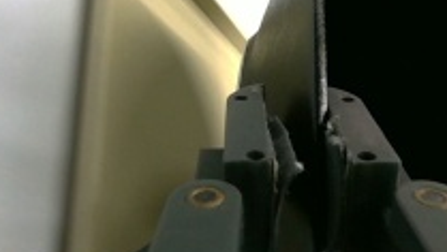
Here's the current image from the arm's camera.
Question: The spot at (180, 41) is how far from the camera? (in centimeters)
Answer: 25.1

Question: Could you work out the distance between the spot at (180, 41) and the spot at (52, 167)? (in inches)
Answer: 4.5

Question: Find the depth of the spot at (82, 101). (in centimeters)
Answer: 17.1

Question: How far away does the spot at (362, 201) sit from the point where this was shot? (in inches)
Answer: 3.1

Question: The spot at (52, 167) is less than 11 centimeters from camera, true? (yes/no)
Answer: no

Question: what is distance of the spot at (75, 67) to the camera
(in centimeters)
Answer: 17.2

